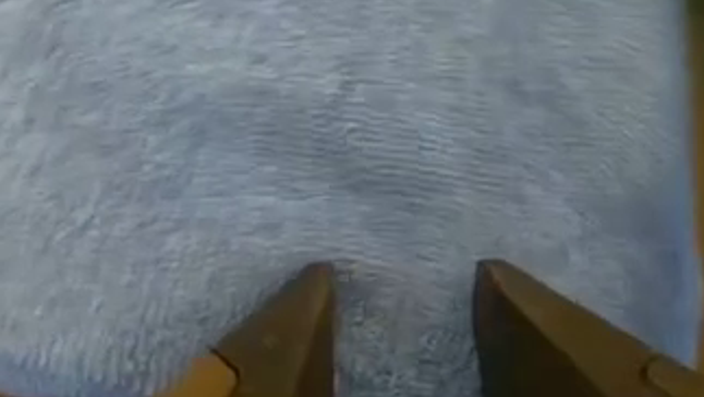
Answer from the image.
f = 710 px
1. What is the true 3D distance from the spot at (x=314, y=31) to the spot at (x=334, y=256), in inches? Tell me briefly.
About 1.6 in, straight-line.
2. How far back from the lens is the spot at (x=334, y=256), in inches? Tell me briefly.
4.6 in from the camera.
3. Now find how far the spot at (x=620, y=313) is from the spot at (x=668, y=7). Give it in inches. Tell me briefly.
About 2.3 in, straight-line.
4. How far from the camera would you say the spot at (x=75, y=77) is, in inches? Answer in a sentence.
That's 4.8 in.
5. Give me the range from the camera to the spot at (x=127, y=57). Give it in inches. Tell me briefly.
Close to 4.8 in.
